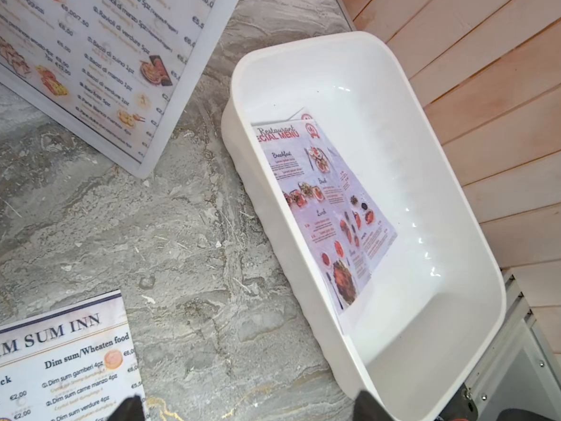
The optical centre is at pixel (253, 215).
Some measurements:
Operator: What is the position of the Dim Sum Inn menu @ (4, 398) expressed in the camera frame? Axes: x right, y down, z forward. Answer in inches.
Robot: (-6.5, 4.3, 8.6)
